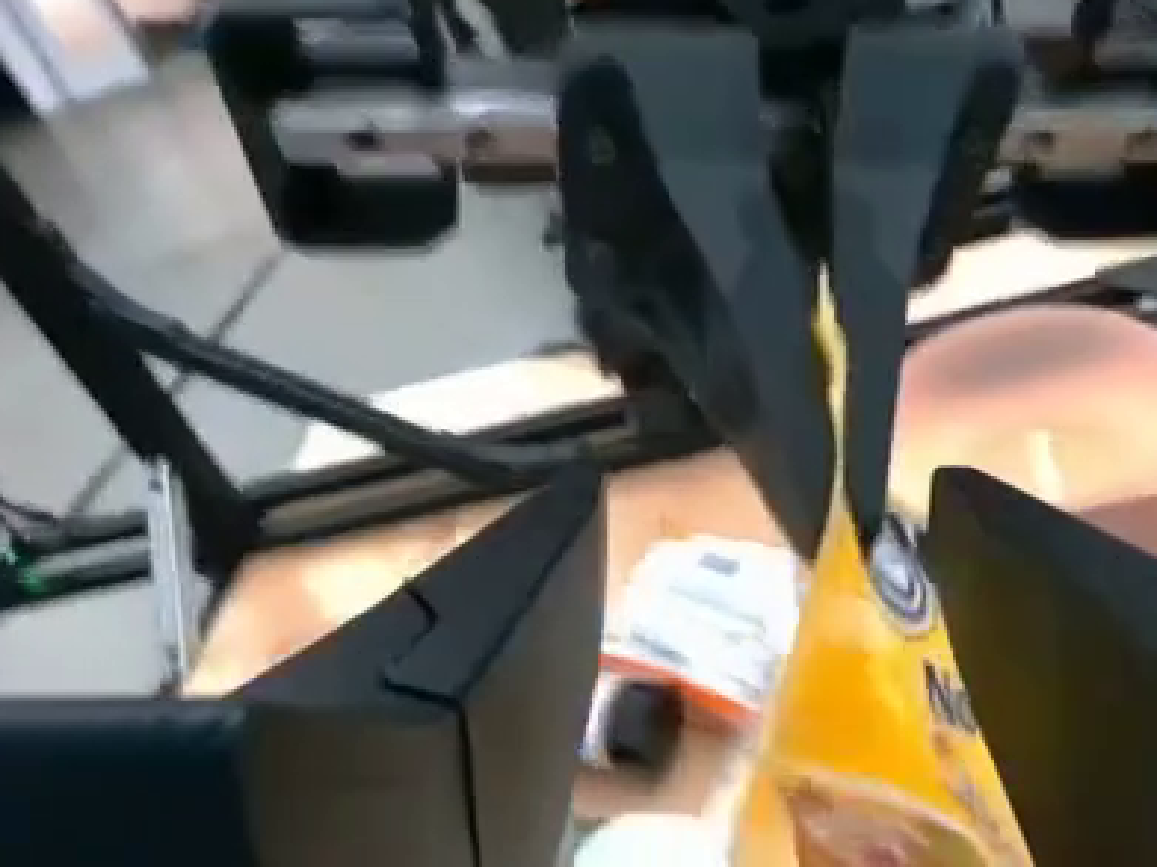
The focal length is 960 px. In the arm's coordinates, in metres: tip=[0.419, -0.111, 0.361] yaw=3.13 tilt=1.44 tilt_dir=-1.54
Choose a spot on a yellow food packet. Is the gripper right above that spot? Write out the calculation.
Yellow food packet: at (877, 788)
Going straight down, the gripper lands at: (790, 591)
Error right in the picture ≈ 0.005 m
Error up in the picture ≈ -0.017 m
Picture right, in the arm's axes = (cos(yaw), sin(yaw)) = (cos(3.13), sin(3.13)) = (-1.000, 0.012)
Picture up, in the arm's axes = (-sin(yaw), cos(yaw)) = (-0.012, -1.000)
Move = error right × picture right + error up × picture up = 0.005 × (-1.000, 0.012) + (-0.017) × (-0.012, -1.000) = (-0.005, 0.017) m
Target = tip + move = (0.419, -0.111) + (-0.005, 0.017) = (0.414, -0.094) m
Distance to move = √((-0.005)² + 0.017²) = 0.018 m
Lined up (within 0.02 m)? 0.018 < 0.02, so yes
